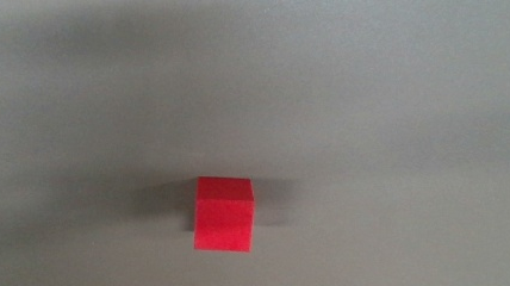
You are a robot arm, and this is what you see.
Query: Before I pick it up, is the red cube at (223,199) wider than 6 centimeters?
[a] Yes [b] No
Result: b
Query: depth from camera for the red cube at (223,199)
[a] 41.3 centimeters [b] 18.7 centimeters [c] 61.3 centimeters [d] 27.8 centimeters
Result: d
